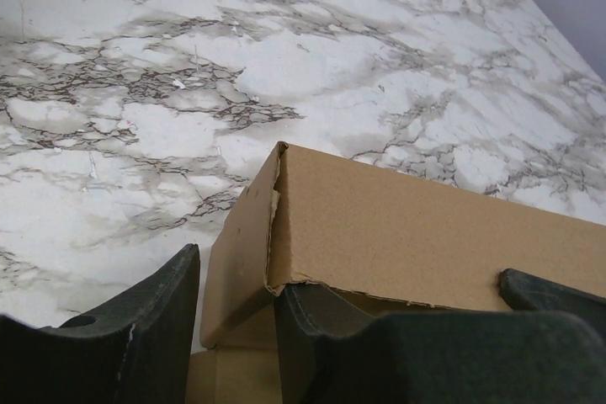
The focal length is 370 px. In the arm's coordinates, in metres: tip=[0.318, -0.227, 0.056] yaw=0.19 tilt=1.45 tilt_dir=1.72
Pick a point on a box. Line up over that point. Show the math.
Box: pixel (339, 223)
Going straight down, the gripper lands at: (234, 252)
Gap right in the image ≈ 0.021 m
Gap up in the image ≈ -0.006 m (measured parallel to the ground, though from here the point appears above the landing spot)
Image right, in the arm's axes = (cos(yaw), sin(yaw)) = (cos(0.19), sin(0.19)) = (0.982, 0.189)
Image up, in the arm's axes = (-sin(yaw), cos(yaw)) = (-0.189, 0.982)
Move = gap right × image right + gap up × image up = 0.021 × (0.982, 0.189) + (-0.006) × (-0.189, 0.982) = (0.022, -0.002) m
Goal = tip + move = (0.318, -0.227) + (0.022, -0.002) = (0.340, -0.229) m
Distance to move = √(0.022² + (-0.002)²) = 0.022 m
Lined up before moving (within 0.02 m)? 0.022 ≥ 0.02, so no
